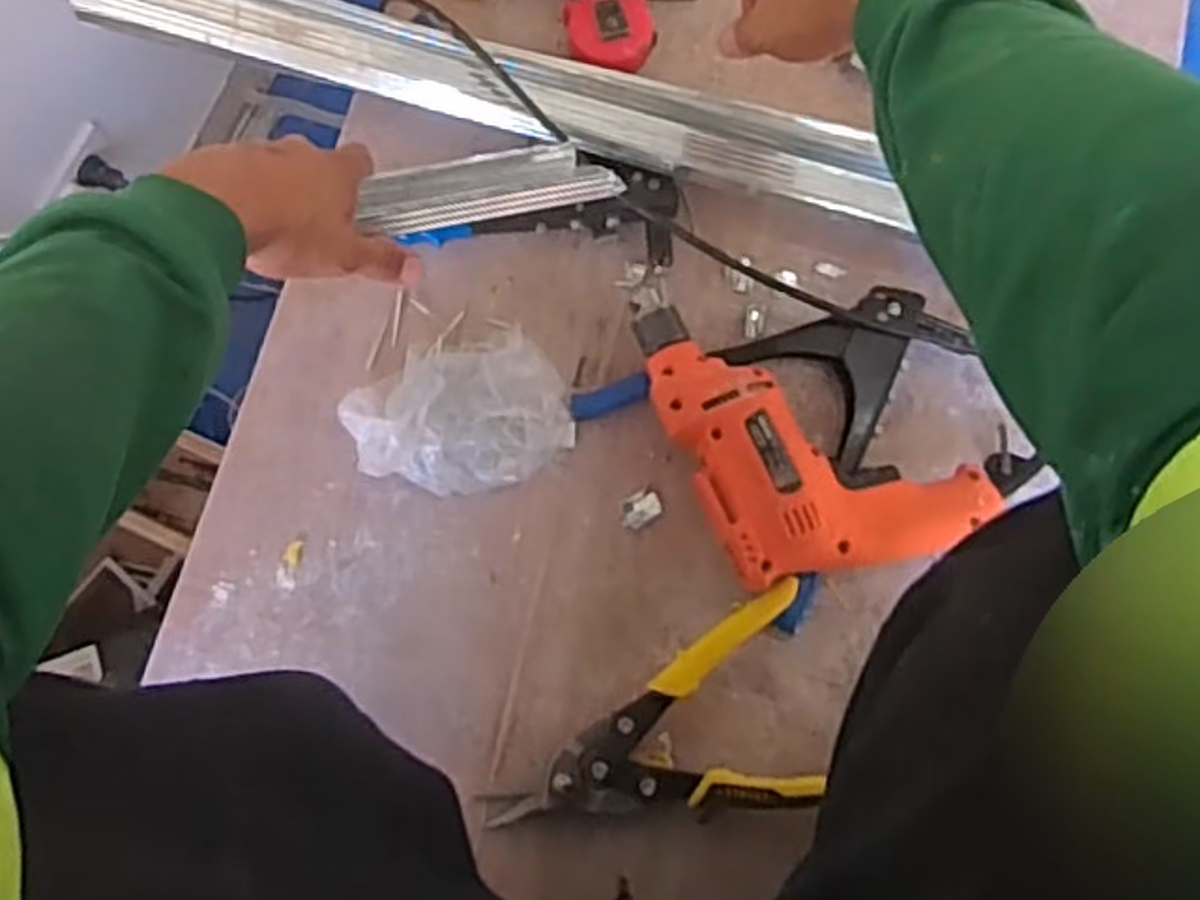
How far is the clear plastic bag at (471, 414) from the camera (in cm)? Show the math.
Opposite edges: (337, 415), (572, 415)
True size ≈ 16.1 cm
Size in the image = 572 − 337 = 235 px
Focal length ≈ 1080 px
Depth = focal length × true size / size in the image = 1080 × 16.1 / 235 = 74.0 cm
